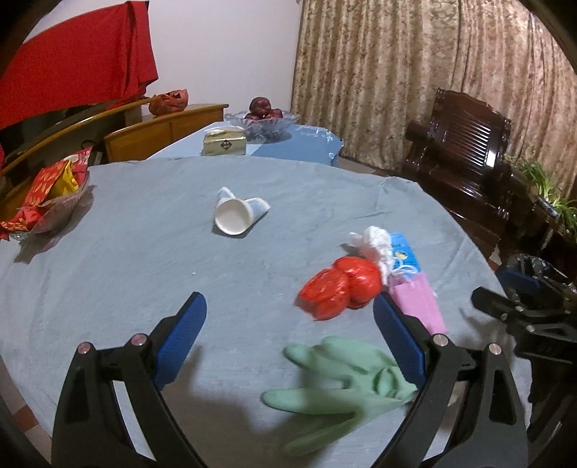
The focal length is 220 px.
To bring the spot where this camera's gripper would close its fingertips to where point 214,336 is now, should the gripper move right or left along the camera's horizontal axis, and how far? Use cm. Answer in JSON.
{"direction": "left", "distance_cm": 7.2}

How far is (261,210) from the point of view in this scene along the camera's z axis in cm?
32.6

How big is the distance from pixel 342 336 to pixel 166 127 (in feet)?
4.317

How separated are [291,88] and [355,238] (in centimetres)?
256.2

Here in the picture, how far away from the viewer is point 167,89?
1.179 metres

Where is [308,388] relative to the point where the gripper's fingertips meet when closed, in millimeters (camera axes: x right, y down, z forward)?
(14, 88, 17)

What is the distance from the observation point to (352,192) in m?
0.425

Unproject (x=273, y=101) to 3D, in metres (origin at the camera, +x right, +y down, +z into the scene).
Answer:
(-0.179, -1.462, 2.081)

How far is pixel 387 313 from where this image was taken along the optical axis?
0.310 ft

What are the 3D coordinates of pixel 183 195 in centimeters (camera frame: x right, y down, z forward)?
(-20.3, -7.8, 38.3)

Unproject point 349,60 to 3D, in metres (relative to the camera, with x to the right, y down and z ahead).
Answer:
(0.592, -1.756, 1.636)

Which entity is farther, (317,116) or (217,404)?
(317,116)

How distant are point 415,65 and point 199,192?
2.147m

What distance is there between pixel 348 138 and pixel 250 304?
2.284 meters

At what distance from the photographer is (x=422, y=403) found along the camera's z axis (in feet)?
0.131

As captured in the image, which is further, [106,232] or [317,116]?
[317,116]

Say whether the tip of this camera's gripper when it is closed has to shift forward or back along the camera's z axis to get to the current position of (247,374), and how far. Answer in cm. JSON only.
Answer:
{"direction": "forward", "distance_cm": 3.1}

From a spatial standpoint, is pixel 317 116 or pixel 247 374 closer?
pixel 247 374

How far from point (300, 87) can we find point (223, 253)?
8.295ft

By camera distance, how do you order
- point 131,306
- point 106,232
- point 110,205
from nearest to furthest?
point 131,306
point 106,232
point 110,205

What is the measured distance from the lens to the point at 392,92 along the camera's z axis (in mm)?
1609

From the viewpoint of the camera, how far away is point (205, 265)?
256 mm

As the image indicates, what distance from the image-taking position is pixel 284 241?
300 mm

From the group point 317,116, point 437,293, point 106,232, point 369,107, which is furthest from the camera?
point 317,116

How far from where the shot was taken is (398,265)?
0.262 m

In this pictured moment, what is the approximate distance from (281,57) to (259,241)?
8.031 feet

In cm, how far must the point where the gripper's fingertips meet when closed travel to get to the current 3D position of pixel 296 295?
10.6
